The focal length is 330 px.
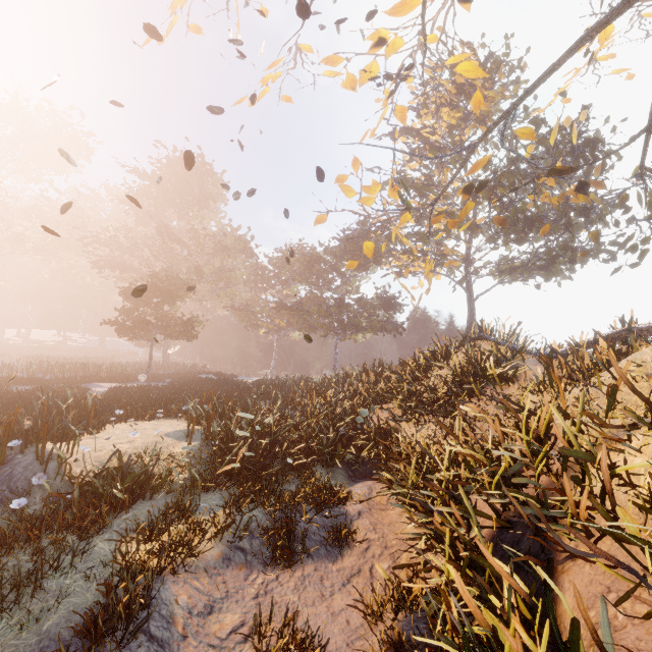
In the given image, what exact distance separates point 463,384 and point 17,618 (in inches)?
411

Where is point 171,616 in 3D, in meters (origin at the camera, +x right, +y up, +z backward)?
(-2.11, -3.98, -4.46)

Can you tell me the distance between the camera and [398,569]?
6.04 metres

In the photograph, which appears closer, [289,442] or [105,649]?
[105,649]

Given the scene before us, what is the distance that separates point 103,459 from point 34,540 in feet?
8.94

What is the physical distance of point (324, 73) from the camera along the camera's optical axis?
12.8 meters

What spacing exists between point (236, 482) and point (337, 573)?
12.5 ft

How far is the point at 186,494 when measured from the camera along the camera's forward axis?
26.2ft

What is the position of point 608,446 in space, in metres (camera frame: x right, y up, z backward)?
(3.84, -1.64, -4.43)

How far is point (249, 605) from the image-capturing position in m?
5.26

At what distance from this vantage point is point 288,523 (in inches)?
267

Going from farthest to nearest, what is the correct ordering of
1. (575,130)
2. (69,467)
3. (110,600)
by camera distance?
(575,130) → (69,467) → (110,600)

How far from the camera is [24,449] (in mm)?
8383

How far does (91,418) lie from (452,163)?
2793 centimetres

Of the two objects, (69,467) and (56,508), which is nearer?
(56,508)

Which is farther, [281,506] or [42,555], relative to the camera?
[281,506]

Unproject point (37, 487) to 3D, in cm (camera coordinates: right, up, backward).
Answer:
(-628, -351, -709)

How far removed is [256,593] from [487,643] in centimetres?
365

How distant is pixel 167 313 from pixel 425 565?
96.9ft

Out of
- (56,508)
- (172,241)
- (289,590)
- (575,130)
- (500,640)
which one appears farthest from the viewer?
(172,241)

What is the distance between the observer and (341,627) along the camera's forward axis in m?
4.93

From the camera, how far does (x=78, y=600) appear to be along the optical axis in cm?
450

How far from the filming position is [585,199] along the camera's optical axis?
1345 centimetres
